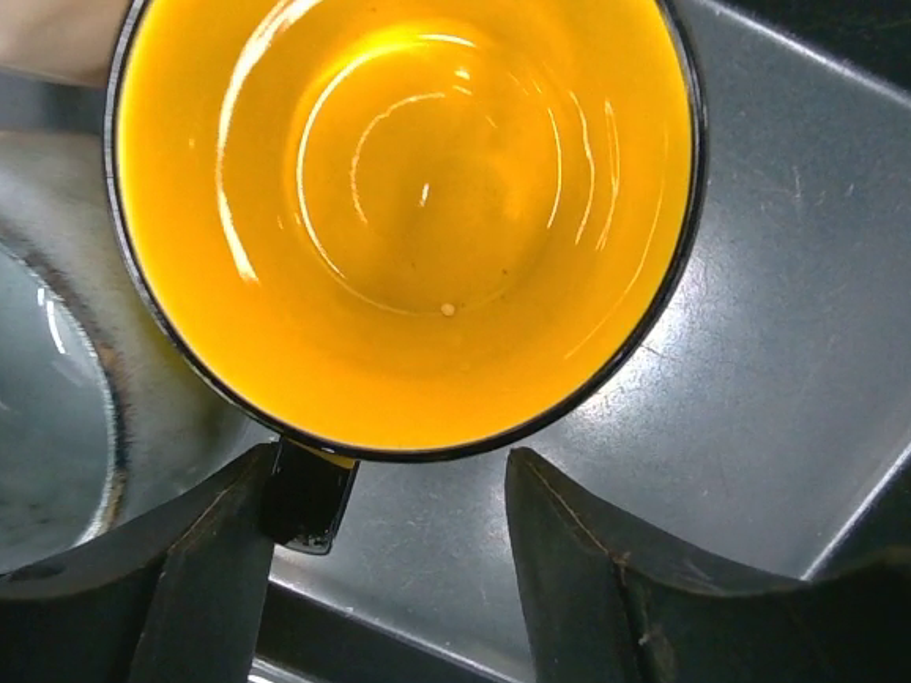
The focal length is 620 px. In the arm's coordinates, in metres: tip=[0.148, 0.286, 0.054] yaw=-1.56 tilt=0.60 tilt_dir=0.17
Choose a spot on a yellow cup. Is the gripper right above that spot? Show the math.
Yellow cup: at (407, 216)
Going straight down, the gripper lands at: (409, 405)
Error right in the image ≈ 0.003 m
Error up in the image ≈ 0.056 m
Image right, in the arm's axes = (cos(yaw), sin(yaw)) = (cos(-1.56), sin(-1.56)) = (0.011, -1.000)
Image up, in the arm's axes = (-sin(yaw), cos(yaw)) = (1.000, 0.011)
Move = error right × image right + error up × image up = 0.003 × (0.011, -1.000) + 0.056 × (1.000, 0.011) = (0.056, -0.002) m
Goal = tip + move = (0.148, 0.286) + (0.056, -0.002) = (0.204, 0.284) m
Length of the move = √(0.056² + (-0.002)²) = 0.056 m
Lined up (within 0.02 m)? 0.056 ≥ 0.02, so no
